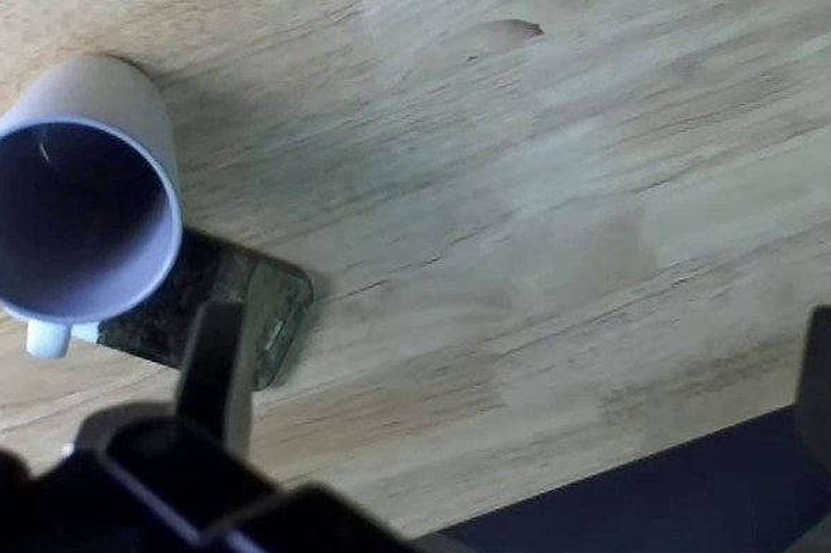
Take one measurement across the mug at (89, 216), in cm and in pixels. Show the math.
Real span ≈ 8.7 cm
Opposite edges: (8, 111), (150, 294)
Span in pixels = sqrt((150 - 8)^2 + (294 - 111)^2) = 232 px
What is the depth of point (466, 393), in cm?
58.7
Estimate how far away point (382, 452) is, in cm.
59.5
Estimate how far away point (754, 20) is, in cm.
52.4
